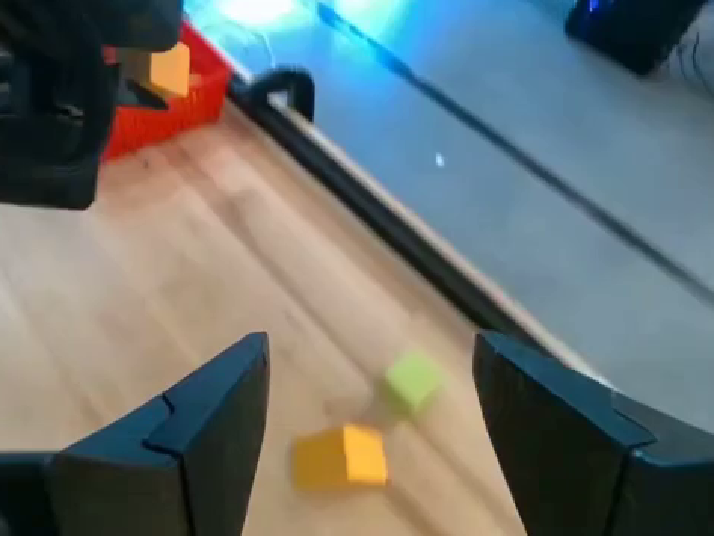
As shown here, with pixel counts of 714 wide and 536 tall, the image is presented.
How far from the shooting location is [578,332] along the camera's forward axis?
58.68 inches

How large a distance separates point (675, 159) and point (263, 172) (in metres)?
2.204

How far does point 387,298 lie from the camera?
38.9cm

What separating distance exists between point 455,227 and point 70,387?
145.9 cm

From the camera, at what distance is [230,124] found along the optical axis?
1.555 feet

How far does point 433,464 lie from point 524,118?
202.9cm

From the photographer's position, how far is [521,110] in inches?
83.27

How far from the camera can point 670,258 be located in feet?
5.718

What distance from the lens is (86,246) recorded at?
36.8 centimetres

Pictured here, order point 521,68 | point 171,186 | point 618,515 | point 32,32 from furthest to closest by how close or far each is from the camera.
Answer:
1. point 521,68
2. point 171,186
3. point 32,32
4. point 618,515

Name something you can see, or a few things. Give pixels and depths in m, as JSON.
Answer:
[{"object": "green block", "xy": [409, 382], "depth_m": 0.318}]

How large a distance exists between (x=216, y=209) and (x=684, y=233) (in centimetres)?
193.7

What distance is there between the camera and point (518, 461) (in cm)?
8.7

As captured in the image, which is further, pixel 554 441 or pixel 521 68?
pixel 521 68

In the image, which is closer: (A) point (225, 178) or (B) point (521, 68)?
(A) point (225, 178)

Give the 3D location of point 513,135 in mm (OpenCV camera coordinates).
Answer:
(631, -537, 2006)

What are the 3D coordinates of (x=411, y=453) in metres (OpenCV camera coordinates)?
(0.035, 0.122, 0.322)

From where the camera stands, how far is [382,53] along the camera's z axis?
219.5 cm
